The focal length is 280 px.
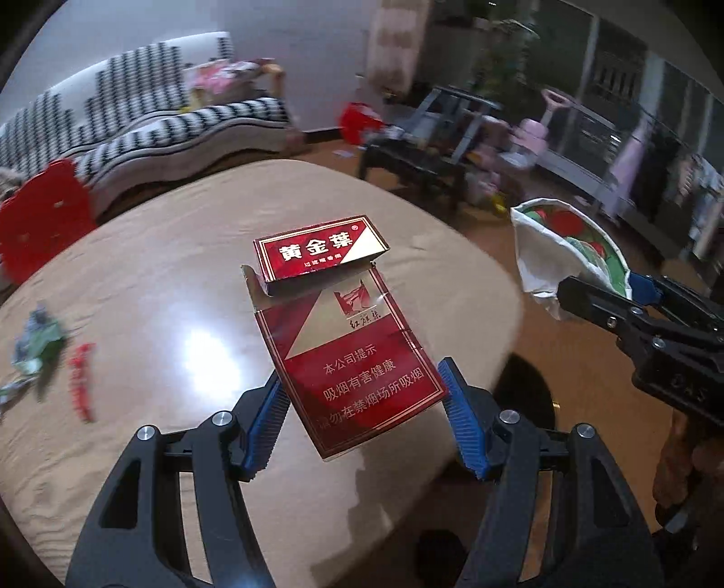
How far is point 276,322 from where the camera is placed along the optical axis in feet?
0.33

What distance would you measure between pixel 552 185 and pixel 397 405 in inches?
121.41

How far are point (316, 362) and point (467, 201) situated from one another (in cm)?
156.9

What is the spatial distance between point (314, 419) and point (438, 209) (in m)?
1.38

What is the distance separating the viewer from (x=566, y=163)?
218.0cm

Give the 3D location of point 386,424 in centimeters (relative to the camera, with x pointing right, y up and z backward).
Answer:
(0.8, -4.6, -9.1)

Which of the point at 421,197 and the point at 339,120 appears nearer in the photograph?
the point at 421,197

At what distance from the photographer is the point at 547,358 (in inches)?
29.81

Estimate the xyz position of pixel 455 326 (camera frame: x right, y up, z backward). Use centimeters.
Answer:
(8.4, -3.0, -24.3)

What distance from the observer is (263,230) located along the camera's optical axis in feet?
1.02

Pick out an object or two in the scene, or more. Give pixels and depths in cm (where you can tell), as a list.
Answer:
- red scrap [82,380]
- opened cigarette pack [349,335]: 10.2 cm
- snack bag [557,244]: 11.7 cm
- table [150,281]: 23.6 cm
- crumpled wrapper [36,344]

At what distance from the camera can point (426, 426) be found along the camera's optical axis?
17.6 cm

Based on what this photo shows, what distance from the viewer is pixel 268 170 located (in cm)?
44.2

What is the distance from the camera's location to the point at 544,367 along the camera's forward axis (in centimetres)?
73.0

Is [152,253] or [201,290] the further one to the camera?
[152,253]

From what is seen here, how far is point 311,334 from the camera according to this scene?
3.92 inches

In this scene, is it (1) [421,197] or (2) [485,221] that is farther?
(2) [485,221]

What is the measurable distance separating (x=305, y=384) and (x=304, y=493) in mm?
100
